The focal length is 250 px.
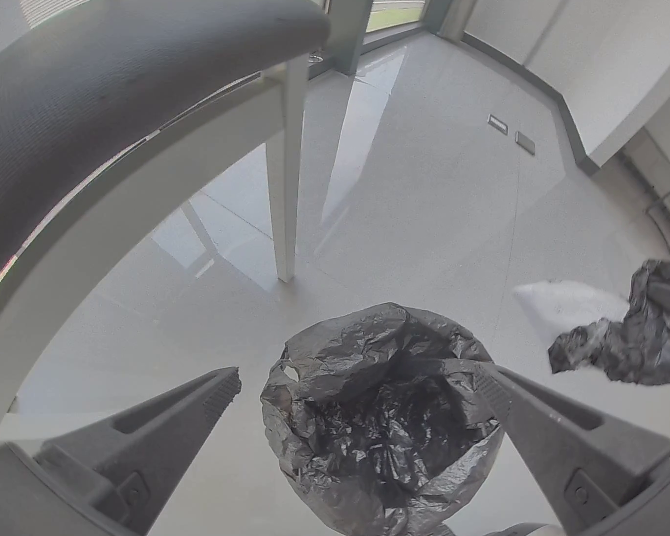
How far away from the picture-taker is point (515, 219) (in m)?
0.706

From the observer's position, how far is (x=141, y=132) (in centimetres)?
7.1

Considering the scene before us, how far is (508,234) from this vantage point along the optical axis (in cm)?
67.1

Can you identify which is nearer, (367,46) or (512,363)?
(512,363)

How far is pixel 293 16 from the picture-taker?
0.317 ft

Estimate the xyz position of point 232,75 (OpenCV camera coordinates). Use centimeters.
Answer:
(-4.6, -8.3, 8.8)

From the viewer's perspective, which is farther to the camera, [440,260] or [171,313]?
[440,260]

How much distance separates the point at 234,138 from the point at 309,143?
601 mm

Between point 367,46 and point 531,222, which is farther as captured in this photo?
point 367,46

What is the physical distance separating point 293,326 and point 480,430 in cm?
35.0

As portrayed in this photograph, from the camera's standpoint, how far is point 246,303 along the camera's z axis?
18.79 inches

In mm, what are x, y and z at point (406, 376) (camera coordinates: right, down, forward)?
(88, 137, 299)

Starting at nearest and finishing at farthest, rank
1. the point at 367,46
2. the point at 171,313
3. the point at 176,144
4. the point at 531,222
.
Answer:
the point at 176,144, the point at 171,313, the point at 531,222, the point at 367,46

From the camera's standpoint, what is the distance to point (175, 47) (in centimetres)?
6.7

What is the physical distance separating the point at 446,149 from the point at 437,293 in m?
0.548

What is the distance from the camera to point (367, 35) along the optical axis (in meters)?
1.011

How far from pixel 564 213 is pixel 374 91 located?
94.1 centimetres

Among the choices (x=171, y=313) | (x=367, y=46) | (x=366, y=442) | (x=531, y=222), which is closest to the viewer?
(x=366, y=442)

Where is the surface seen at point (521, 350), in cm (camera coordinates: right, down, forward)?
(46.1, 21.7, 52.8)

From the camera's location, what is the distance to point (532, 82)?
1.535 meters

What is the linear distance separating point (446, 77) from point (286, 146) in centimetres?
145.7

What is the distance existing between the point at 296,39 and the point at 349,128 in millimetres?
719

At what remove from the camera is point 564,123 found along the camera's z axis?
1.290 m
